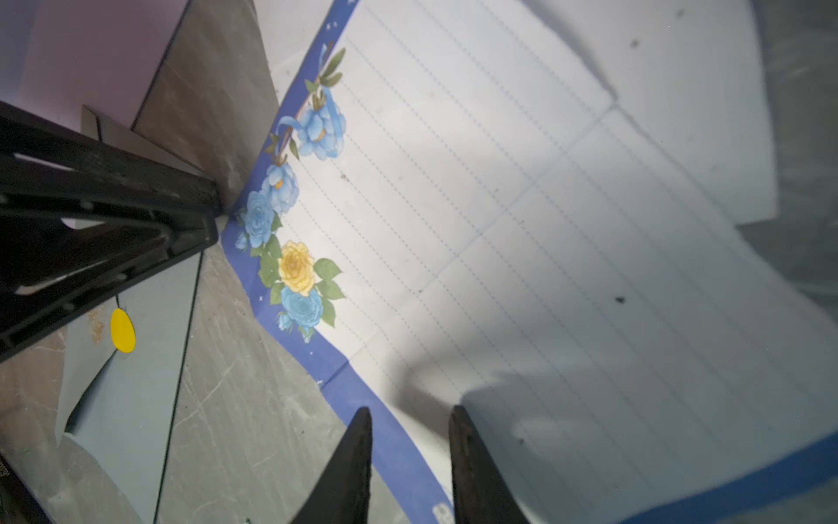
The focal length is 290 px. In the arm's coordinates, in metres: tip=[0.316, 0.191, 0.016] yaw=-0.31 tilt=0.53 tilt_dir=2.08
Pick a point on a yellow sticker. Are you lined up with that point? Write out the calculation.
Yellow sticker: pixel (123, 337)
Going straight down, the gripper lands at: (421, 408)
Gap right in the picture ~ -0.189 m
Gap up in the picture ~ -0.006 m (as if seen from straight overhead; perspective puts the point's pixel above the landing spot)
Picture right, in the arm's axes = (cos(yaw), sin(yaw)) = (cos(-0.31), sin(-0.31)) = (0.952, -0.305)
Picture up, in the arm's axes = (-sin(yaw), cos(yaw)) = (0.305, 0.952)
Move = gap right * picture right + gap up * picture up = -0.189 * (0.952, -0.305) + (-0.006) * (0.305, 0.952) = (-0.182, 0.052) m
Target = tip + move = (0.316, 0.191) + (-0.182, 0.052) = (0.134, 0.243) m
Length of the move = sqrt((-0.182)**2 + 0.052**2) = 0.189 m
Lined up (within 0.02 m)? 0.189 >= 0.02, so no
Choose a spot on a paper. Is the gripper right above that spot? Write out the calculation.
Paper: pixel (513, 270)
Going straight down, the gripper lands at: (421, 408)
Gap right in the picture ~ 0.029 m
Gap up in the picture ~ 0.047 m
Picture right, in the arm's axes = (cos(yaw), sin(yaw)) = (cos(-0.31), sin(-0.31)) = (0.952, -0.305)
Picture up, in the arm's axes = (-sin(yaw), cos(yaw)) = (0.305, 0.952)
Move = gap right * picture right + gap up * picture up = 0.029 * (0.952, -0.305) + 0.047 * (0.305, 0.952) = (0.042, 0.036) m
Target = tip + move = (0.316, 0.191) + (0.042, 0.036) = (0.358, 0.227) m
Length of the move = sqrt(0.042**2 + 0.036**2) = 0.055 m
Lined up (within 0.02 m)? 0.055 >= 0.02, so no
